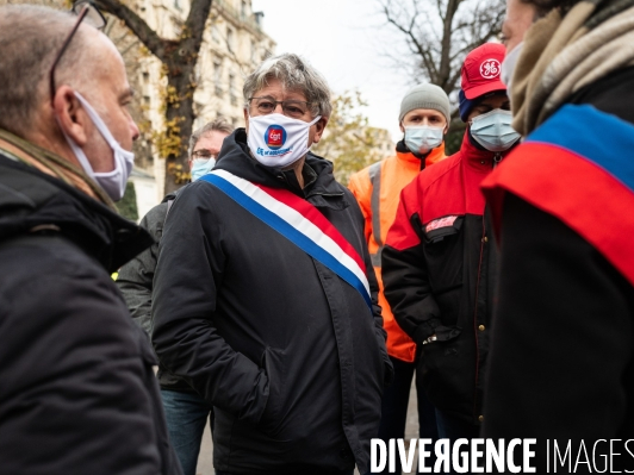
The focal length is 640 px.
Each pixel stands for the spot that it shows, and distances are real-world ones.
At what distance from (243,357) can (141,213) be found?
26825mm

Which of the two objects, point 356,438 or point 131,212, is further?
point 131,212

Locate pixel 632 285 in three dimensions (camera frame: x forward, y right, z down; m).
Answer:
(1.11, 0.55, 0.08)

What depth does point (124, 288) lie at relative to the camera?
346 cm

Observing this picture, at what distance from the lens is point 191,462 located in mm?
3430

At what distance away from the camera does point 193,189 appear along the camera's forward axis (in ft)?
7.98

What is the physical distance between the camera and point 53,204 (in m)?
1.22

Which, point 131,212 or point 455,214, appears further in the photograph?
point 131,212

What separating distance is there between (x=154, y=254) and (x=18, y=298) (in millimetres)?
2305

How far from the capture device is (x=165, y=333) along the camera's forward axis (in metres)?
2.31

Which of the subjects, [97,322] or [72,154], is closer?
[97,322]

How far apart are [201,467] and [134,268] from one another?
1.91 m

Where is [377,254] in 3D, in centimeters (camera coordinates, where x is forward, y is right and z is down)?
(401, 38, 11)

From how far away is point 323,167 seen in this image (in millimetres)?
2878

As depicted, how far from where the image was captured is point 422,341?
9.40 feet

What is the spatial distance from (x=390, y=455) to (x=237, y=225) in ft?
4.99

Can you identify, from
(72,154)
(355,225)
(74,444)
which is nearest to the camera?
(74,444)

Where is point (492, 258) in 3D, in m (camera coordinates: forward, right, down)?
(2.69, 0.75, 0.09)

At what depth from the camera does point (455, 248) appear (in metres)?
2.86

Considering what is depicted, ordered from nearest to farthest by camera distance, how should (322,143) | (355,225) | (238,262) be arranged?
(238,262)
(355,225)
(322,143)

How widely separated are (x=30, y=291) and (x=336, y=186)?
72.0 inches

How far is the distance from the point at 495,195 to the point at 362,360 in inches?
54.8

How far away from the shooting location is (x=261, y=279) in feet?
7.63
